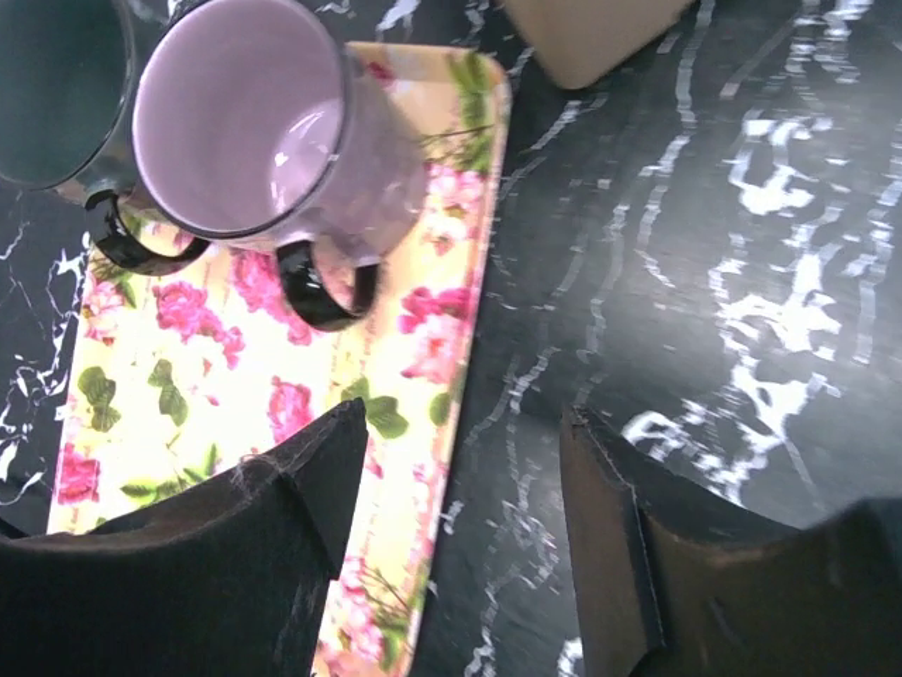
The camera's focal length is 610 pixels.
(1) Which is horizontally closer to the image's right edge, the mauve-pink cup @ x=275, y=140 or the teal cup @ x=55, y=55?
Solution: the mauve-pink cup
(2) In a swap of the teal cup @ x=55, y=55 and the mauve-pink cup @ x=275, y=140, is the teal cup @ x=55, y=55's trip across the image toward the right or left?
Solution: right
